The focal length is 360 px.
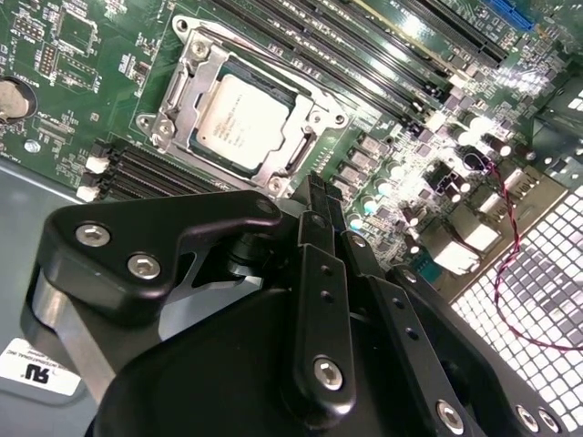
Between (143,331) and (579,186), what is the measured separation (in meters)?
0.21

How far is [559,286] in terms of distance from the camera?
0.17 m

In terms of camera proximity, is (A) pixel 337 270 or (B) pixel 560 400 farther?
(B) pixel 560 400

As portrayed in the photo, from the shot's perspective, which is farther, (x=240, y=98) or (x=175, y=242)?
(x=240, y=98)

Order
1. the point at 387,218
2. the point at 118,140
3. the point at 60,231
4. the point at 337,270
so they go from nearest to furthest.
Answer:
the point at 60,231 < the point at 337,270 < the point at 118,140 < the point at 387,218

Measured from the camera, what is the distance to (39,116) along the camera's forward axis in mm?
200

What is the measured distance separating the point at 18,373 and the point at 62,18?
6.40 inches

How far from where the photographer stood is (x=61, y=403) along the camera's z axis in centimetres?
13.4

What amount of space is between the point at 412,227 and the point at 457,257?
3.5cm

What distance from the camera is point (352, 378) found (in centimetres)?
6.6

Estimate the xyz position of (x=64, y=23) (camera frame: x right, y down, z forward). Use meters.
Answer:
(-0.112, -0.096, 0.177)

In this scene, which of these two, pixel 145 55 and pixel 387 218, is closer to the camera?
pixel 145 55

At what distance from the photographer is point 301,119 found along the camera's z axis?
0.639 ft

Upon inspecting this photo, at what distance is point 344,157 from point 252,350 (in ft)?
0.53

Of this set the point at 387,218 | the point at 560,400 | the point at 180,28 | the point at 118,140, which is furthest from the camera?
the point at 387,218

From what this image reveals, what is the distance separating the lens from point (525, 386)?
8.7cm

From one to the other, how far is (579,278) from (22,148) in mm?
302

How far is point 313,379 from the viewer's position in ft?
0.20

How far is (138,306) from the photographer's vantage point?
0.222 ft

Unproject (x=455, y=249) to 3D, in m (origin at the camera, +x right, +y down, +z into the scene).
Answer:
(0.098, 0.020, 0.213)

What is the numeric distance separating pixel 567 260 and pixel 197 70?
0.673 feet

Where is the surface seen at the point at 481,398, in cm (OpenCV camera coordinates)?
(4.5, 4.3, 8.5)

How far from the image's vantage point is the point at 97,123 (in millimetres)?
202
